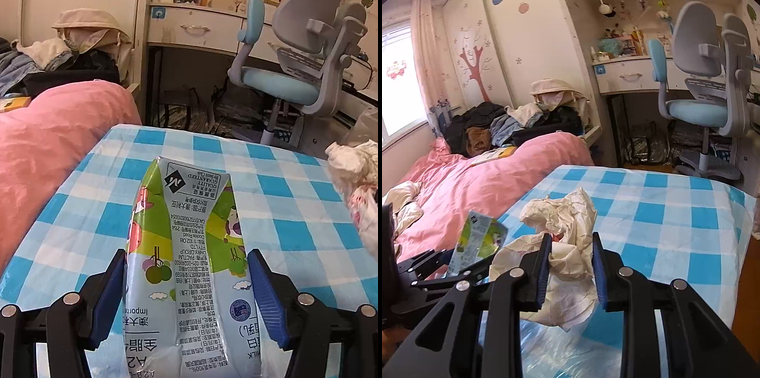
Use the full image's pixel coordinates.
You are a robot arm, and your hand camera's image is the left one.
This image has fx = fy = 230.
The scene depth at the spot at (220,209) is 4.6 inches.
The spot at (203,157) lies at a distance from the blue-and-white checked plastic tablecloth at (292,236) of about 8.1 inches.
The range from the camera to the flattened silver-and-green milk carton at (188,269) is 3.8 inches.
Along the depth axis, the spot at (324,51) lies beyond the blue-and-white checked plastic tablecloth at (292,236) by 11.7 inches.
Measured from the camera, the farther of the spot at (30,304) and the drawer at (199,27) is the drawer at (199,27).
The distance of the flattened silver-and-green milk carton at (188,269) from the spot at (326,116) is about 31.1 inches.
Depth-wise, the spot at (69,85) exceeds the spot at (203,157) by 5.1 inches.
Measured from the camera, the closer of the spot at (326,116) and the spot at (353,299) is the spot at (353,299).
